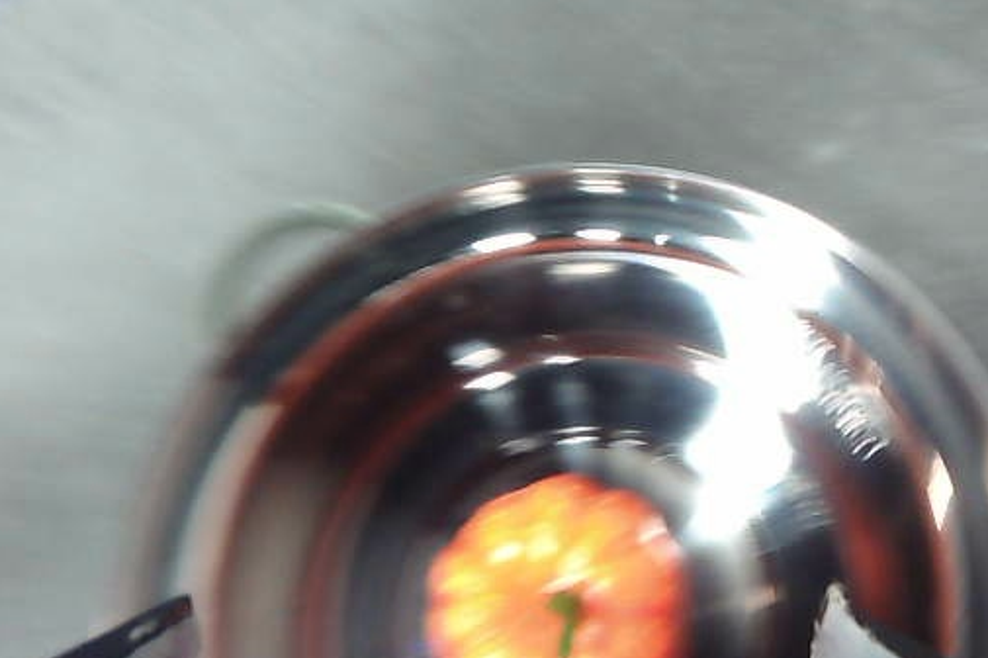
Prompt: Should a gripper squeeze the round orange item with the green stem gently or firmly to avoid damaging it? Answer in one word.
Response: Gently

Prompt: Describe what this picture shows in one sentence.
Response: A round orange object with a green stem, resembling a small pumpkin, sits in a metal bowl on a grey surface, with the tips of a gripper at the lower edges.

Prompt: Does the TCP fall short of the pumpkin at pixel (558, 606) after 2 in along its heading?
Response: Yes.

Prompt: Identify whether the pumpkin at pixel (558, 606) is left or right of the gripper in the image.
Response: To bring the tool in line with the pumpkin at pixel (558, 606), nudge it right.

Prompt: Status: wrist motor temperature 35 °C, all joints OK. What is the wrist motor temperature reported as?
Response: 35 °C

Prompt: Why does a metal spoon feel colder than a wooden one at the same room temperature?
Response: Metal conducts heat away from your hand faster than wood does.

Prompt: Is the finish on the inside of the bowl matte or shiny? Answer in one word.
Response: Shiny

